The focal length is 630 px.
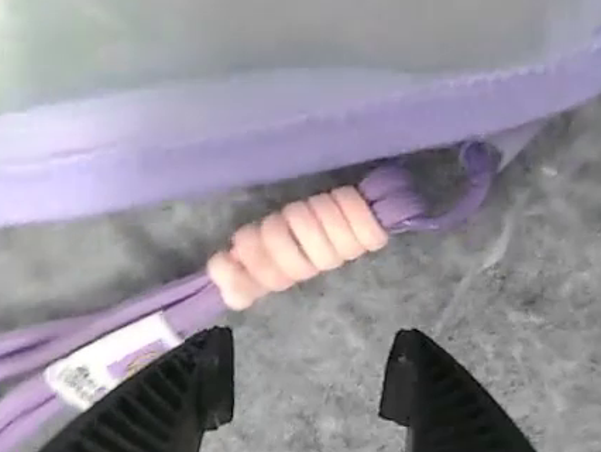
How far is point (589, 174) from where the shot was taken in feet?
0.46

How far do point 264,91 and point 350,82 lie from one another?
0.061 ft

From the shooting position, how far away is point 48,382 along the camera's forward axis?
15.9cm

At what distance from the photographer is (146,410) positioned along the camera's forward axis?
0.10 metres

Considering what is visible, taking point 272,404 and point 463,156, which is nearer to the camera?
point 463,156

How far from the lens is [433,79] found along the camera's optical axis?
135mm

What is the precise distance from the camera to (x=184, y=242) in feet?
0.49

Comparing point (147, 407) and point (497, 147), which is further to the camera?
point (497, 147)

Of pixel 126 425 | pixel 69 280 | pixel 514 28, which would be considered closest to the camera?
pixel 126 425

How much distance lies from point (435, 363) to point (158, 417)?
0.05m

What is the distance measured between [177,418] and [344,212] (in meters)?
0.06

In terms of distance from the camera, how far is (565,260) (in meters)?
0.15

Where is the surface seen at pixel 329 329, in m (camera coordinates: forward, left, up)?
(0.155, -0.007, -0.025)

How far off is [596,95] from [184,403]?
4.10 inches

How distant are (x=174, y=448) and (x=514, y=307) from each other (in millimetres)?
90

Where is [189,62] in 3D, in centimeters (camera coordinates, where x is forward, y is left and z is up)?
(13.8, 2.4, 3.5)

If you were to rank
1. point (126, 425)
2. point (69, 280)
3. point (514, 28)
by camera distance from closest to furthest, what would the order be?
point (126, 425) → point (514, 28) → point (69, 280)

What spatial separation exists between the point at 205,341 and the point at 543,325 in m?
0.08

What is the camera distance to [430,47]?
0.14 m

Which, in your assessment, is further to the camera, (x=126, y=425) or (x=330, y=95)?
(x=330, y=95)

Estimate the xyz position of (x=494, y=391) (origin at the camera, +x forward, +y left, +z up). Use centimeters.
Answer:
(15.9, -4.8, -4.1)

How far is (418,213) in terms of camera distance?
143 mm

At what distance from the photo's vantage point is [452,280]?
0.15m
